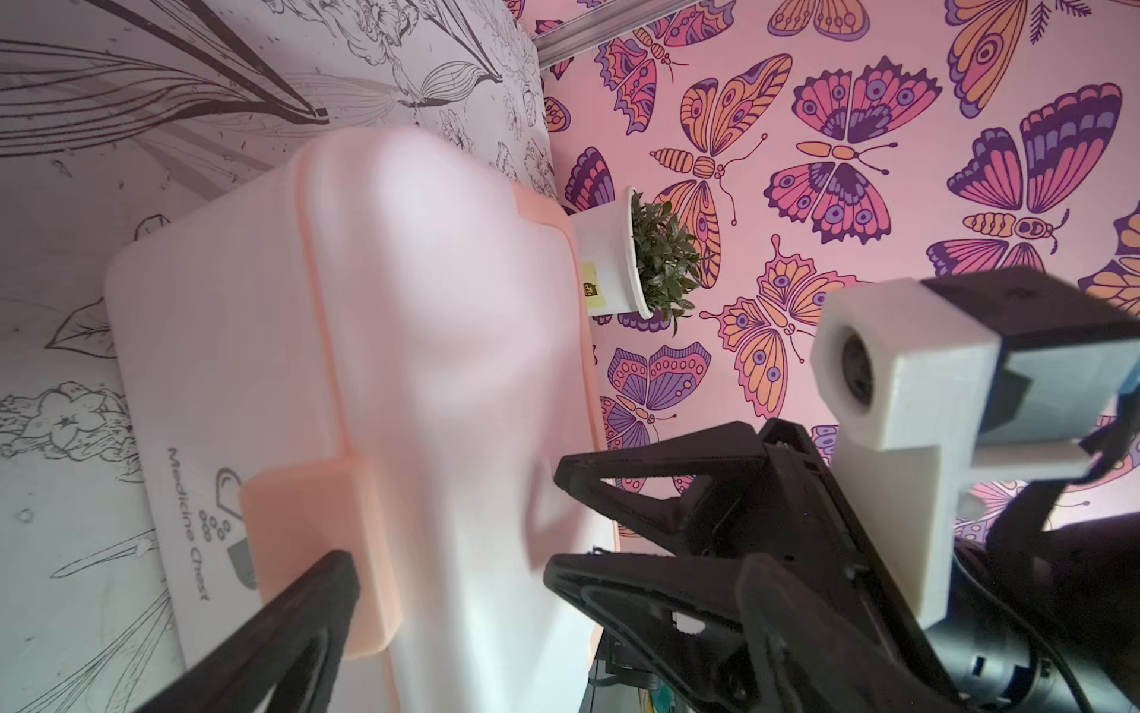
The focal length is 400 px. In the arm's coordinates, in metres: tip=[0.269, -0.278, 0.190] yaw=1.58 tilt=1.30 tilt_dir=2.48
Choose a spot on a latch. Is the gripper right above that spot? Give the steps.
Latch: at (309, 543)
Where the gripper would land: (448, 570)
Gap right in the picture ~ -0.026 m
Gap up in the picture ~ 0.007 m
Picture right, in the arm's axes = (cos(yaw), sin(yaw)) = (cos(1.58), sin(1.58)) = (-0.009, 1.000)
Picture up, in the arm's axes = (-sin(yaw), cos(yaw)) = (-1.000, -0.009)
Move = gap right * picture right + gap up * picture up = -0.026 * (-0.009, 1.000) + 0.007 * (-1.000, -0.009) = (-0.007, -0.026) m
Goal = tip + move = (0.269, -0.278) + (-0.007, -0.026) = (0.262, -0.304) m
Length of the move = sqrt((-0.007)**2 + (-0.026)**2) = 0.027 m
Lined up (within 0.02 m)? 0.027 >= 0.02, so no
